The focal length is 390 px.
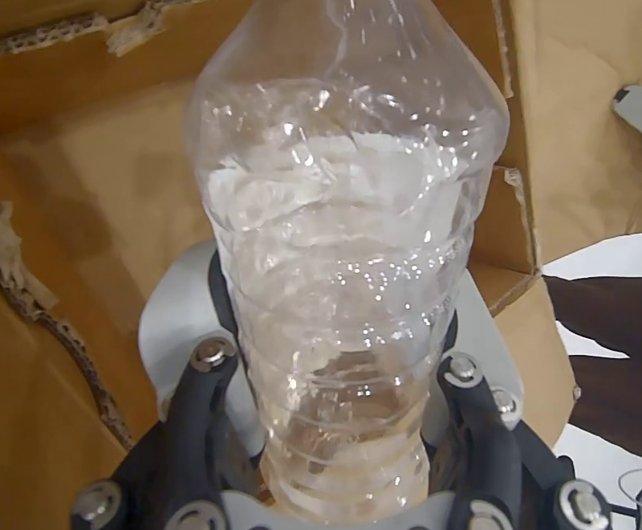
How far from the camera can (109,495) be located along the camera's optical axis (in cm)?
7.0

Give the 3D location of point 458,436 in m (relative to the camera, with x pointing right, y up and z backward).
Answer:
(0.028, -0.035, -0.076)

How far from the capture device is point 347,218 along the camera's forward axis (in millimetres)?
73

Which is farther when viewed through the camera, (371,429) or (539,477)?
(371,429)

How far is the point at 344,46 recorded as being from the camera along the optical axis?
6.7cm

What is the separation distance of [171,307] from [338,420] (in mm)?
52

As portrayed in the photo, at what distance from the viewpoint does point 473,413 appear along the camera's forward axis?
0.250 feet

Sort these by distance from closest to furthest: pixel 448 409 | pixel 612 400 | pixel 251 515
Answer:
pixel 251 515 → pixel 448 409 → pixel 612 400

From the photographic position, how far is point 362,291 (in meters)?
0.081

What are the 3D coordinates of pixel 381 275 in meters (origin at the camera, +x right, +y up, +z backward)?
(0.013, -0.002, -0.080)

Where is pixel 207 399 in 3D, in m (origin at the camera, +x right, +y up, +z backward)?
(-0.024, -0.028, -0.080)

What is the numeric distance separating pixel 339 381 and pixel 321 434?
20mm

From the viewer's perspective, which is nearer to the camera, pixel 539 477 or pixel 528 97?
pixel 539 477

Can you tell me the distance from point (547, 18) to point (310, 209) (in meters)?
0.248

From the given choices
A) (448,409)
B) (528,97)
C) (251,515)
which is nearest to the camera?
(251,515)

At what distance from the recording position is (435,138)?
6.8 cm

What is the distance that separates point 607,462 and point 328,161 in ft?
9.629

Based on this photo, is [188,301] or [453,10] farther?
[453,10]

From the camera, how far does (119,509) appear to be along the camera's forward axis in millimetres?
67

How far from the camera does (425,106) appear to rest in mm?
68

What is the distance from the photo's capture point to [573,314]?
877 millimetres

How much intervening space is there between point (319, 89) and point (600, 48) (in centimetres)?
27.3

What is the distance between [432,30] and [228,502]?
92mm
